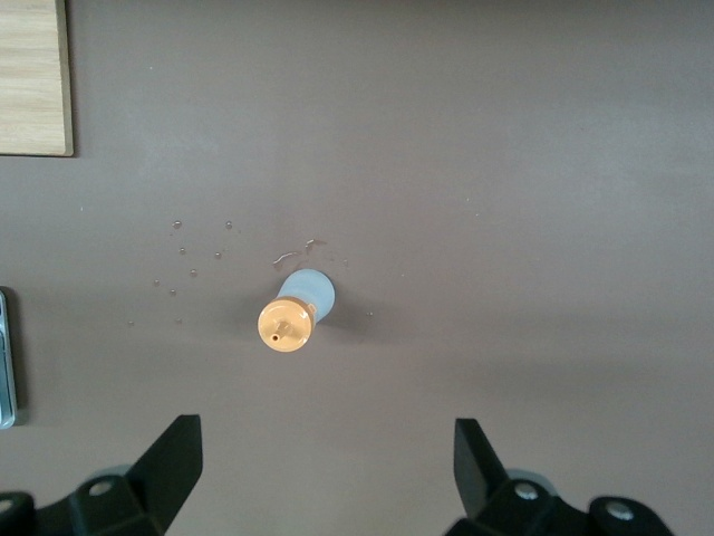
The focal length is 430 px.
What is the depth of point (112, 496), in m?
0.101
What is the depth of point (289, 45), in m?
0.540
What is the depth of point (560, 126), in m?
0.542
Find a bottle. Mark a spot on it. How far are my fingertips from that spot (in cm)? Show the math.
Where the fingertips would meet: pixel (331, 427), depth ≈ 16.4 cm
Bottle: pixel (304, 302), depth ≈ 43.9 cm
Forward = object depth − fingertip depth = 43.9 − 16.4 = 27.5 cm
Right of the fingertips ≈ -4.6 cm
Down from the fingertips ≈ -2.7 cm
Distance = √(forward² + right² + down²) = √(27.5² + (-4.6)² + (-2.7)²) = 28.0 cm
